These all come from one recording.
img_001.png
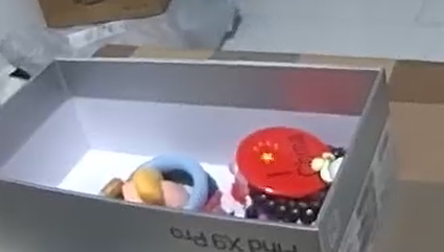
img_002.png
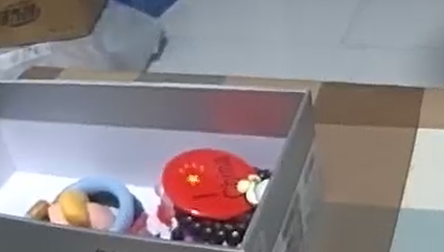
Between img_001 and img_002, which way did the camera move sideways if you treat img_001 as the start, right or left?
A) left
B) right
B) right
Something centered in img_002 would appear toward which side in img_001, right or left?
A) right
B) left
A) right
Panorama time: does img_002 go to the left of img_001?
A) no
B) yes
A) no
